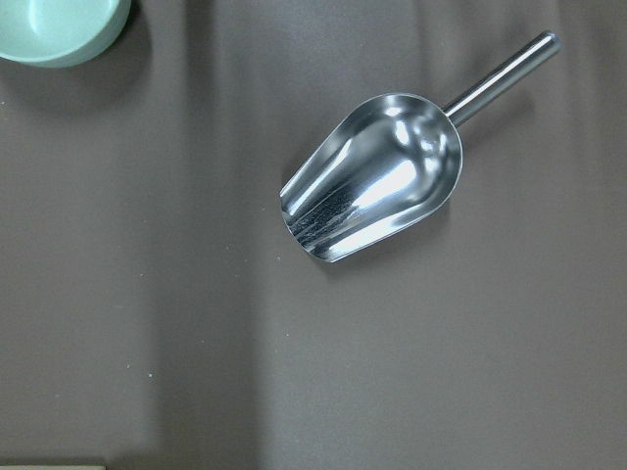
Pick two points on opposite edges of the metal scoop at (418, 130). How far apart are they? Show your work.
True span ≈ 8.2 cm
Edges: (383, 95), (460, 171)
Span in pixels = √((460 - 383)² + (171 - 95)²) = 108 px
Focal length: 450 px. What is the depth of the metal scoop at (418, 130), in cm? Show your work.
Distance = focal length × true span / span in pixels = 450 × 8.2 / 108 = 34.2 cm
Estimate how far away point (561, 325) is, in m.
0.37
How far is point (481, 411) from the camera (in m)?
0.37
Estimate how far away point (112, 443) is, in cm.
37.0
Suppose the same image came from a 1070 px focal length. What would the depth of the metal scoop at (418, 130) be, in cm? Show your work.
Distance = focal length × true span / span in pixels = 1070 × 8.2 / 108 = 81.2 cm
